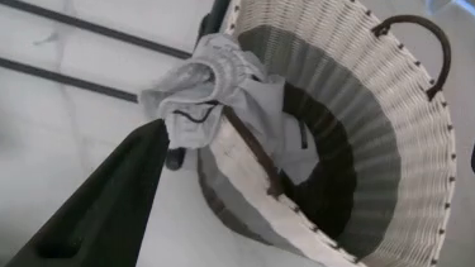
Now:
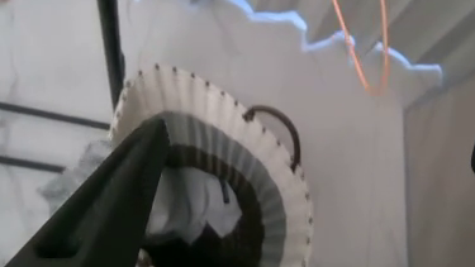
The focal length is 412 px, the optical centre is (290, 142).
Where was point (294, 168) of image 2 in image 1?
[433, 95]
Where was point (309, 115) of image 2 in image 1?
hidden
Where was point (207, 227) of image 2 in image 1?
[281, 171]
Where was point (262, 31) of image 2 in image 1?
out of view
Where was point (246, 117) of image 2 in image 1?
[377, 30]
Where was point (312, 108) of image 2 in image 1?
hidden
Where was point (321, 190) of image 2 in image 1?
hidden
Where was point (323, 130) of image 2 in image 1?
hidden
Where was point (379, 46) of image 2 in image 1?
out of view
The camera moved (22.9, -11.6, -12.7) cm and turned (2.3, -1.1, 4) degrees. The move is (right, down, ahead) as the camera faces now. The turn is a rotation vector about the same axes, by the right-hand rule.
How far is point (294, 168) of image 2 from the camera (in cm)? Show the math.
In image 1: (433, 95)
Lens distortion: small
With the camera's turn undone = (433, 95) rotated by (-2.3, 1.1, -4) degrees = (438, 101)
Parallax in x = 438 − 294 = 144 px
Pixels from centre = 438 − 290 = 148 px
Depth = (focal length × move right − pixels from centre × move ahead) ÷ parallax = (412 × 22.9 − 148 × (-12.7)) ÷ 144 = (9434.8 − (-1879.6)) ÷ 144 = 11314.4 ÷ 144 = 78.6 cm
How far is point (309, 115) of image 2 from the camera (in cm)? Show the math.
In image 1: hidden, so can't triangulate
Depth ≈ 136.9 cm
